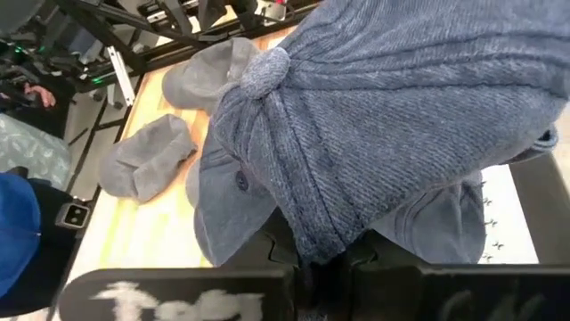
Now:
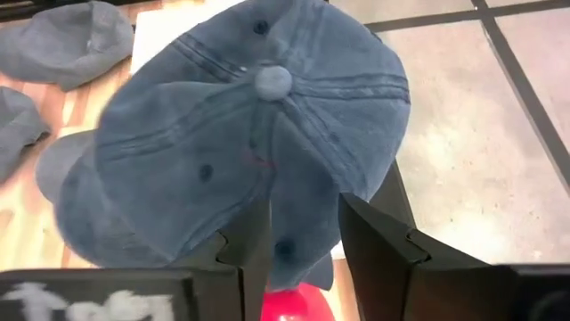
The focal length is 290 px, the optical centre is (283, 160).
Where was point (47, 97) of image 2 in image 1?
[197, 121]
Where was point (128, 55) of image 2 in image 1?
hidden
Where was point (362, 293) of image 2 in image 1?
on the gripper
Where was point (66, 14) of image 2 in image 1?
[213, 52]
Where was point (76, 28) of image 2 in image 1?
[220, 63]
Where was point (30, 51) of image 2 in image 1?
[188, 84]
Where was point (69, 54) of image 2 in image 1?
[214, 84]
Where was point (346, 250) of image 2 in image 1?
on the gripper
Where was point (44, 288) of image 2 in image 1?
on the gripper
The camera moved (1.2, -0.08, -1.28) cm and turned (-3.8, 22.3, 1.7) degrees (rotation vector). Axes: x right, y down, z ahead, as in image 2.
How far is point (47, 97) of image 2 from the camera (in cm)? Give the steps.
In image 1: (197, 121)
Lens distortion: small
Without the rotation = (197, 121) rotated by (3.8, -22.3, -1.7) degrees = (45, 95)
Parallax in x = 45 − 47 = -2 px, too small to triangulate
Estimated depth ≈ 53.2 cm
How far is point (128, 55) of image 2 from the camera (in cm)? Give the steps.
In image 1: hidden, so can't triangulate
Estimated depth ≈ 53.5 cm
